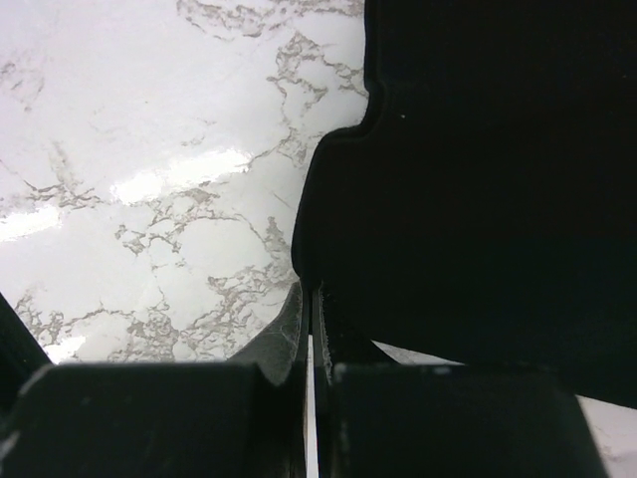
Operator: What is the depth value of the spot at (456,326)? In millimeters, please. Number only.
Robot: 161
Operator: The spot at (564,261) is how far from the camera? In millimeters, please. Number only.
Robot: 150
Operator: Checking: how far is the spot at (490,138) from my camera right now? In millimeters, please. Number only.
Robot: 130
Operator: Which one is closer up, the spot at (197,68) or the spot at (579,305)?
Robot: spot at (197,68)
Operator: So how far is the spot at (197,68) from the spot at (120,229)? In millimeters, please. Number only.
Robot: 64
Operator: Camera-to-spot at (120,229) range? In millimeters, please. Number only.
Robot: 141
Operator: Are the camera and the spot at (319,230) separated by more than 300 mm? Return a boolean.
Robot: false
Operator: What's the straight distance from the spot at (579,305) over to the spot at (490,138)? In millimeters, please. Number only.
Robot: 83
